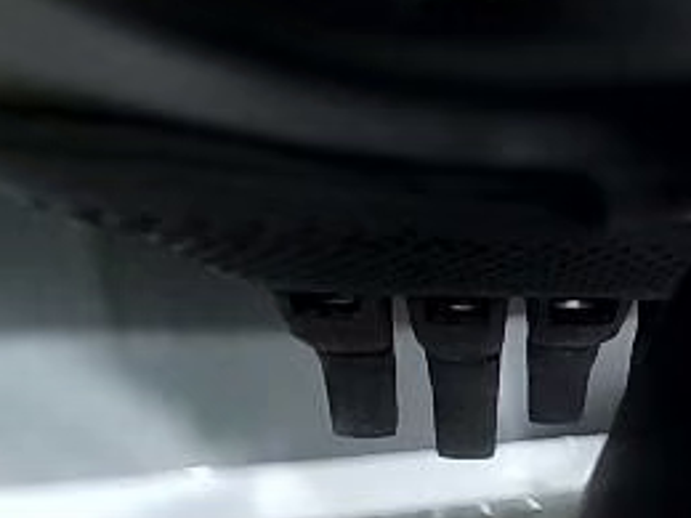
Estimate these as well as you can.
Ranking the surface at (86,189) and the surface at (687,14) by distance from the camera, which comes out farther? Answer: The surface at (86,189).
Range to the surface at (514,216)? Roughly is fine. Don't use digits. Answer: Seven centimetres.
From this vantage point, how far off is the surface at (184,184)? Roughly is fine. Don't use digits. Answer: Seven centimetres.
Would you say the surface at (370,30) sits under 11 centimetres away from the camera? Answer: Yes.
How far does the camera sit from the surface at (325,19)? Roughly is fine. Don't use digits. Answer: Six centimetres.
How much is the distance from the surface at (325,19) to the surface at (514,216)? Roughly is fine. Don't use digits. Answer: Two centimetres.
